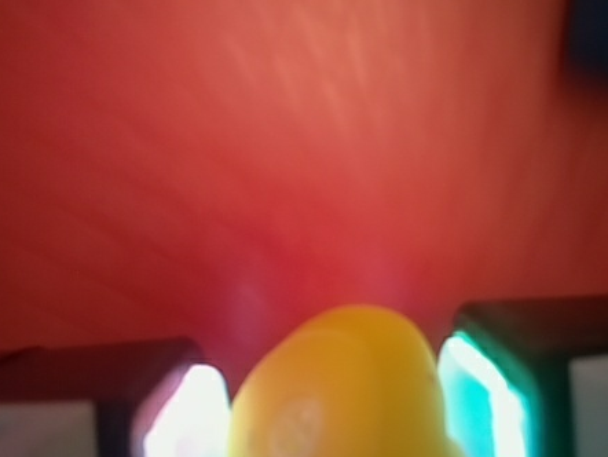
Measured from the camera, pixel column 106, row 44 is 9.4 centimetres away.
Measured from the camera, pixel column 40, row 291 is 10.0 centimetres away.
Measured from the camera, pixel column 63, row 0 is 9.3 centimetres away.
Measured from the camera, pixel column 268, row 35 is 9.4 centimetres away.
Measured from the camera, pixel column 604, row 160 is 9.8 centimetres away.
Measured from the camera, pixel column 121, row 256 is 9.9 centimetres away.
